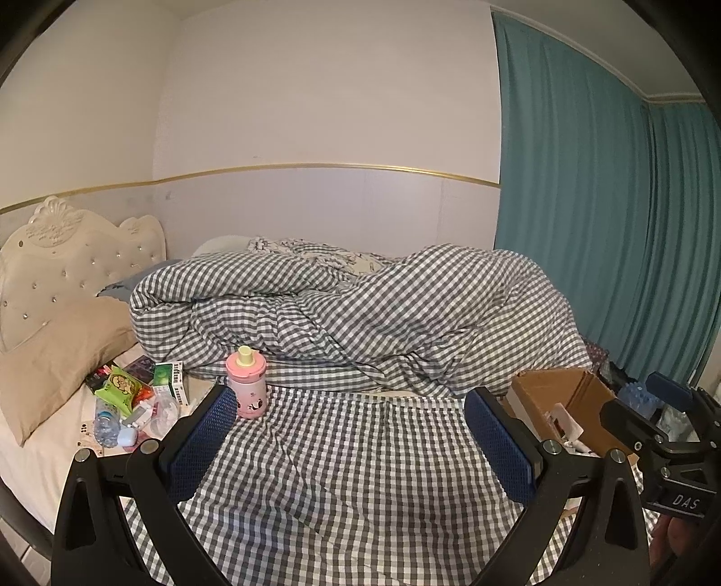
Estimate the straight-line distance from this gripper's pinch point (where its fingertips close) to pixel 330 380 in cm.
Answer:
51.9

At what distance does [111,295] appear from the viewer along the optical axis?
891mm

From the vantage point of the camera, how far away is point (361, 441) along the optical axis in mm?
505

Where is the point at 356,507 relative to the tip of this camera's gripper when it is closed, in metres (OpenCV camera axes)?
(0.011, 0.286, 0.236)

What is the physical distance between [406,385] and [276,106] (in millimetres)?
1442

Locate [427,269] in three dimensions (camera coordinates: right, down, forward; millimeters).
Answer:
(170, -86, 586)

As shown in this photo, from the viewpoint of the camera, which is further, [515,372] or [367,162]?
[367,162]

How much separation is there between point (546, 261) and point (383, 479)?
5.303ft

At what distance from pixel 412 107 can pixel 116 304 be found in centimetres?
160.3

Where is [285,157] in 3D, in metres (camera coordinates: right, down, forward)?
(-0.332, -0.779, 1.256)

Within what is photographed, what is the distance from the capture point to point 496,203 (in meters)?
1.253

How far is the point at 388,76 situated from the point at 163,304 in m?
1.419

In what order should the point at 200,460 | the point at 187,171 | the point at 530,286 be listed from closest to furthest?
the point at 200,460, the point at 530,286, the point at 187,171

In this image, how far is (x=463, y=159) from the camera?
3.900ft

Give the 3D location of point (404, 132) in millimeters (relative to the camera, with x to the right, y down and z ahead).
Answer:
(271, -877, 1164)

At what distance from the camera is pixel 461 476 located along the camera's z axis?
414 millimetres

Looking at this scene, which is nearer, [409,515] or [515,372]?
[409,515]

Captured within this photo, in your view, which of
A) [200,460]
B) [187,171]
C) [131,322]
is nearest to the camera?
[200,460]

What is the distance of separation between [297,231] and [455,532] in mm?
1387

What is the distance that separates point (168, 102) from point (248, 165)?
2.709 feet

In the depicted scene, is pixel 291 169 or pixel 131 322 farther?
pixel 291 169

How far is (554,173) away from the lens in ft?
3.829

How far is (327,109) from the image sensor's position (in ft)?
3.748

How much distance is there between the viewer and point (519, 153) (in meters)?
1.153

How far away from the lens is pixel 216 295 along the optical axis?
0.622 meters

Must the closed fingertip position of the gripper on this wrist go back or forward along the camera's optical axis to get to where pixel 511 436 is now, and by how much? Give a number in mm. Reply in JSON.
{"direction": "back", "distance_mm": 55}

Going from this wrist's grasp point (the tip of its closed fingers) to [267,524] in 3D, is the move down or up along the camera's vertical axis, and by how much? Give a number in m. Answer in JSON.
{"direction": "down", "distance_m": 0.283}
